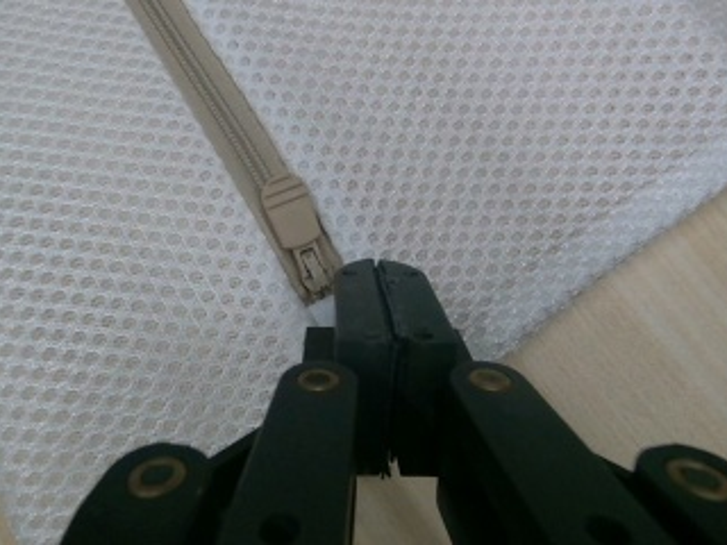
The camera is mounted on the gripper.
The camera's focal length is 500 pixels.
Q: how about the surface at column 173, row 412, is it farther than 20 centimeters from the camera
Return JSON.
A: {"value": false}
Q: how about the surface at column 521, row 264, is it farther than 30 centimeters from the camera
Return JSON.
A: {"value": false}
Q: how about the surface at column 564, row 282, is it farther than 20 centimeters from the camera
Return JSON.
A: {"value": false}
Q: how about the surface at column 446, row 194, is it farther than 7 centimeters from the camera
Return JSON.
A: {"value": true}
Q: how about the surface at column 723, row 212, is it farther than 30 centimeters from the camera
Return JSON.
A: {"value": false}
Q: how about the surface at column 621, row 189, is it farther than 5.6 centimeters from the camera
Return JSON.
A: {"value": true}
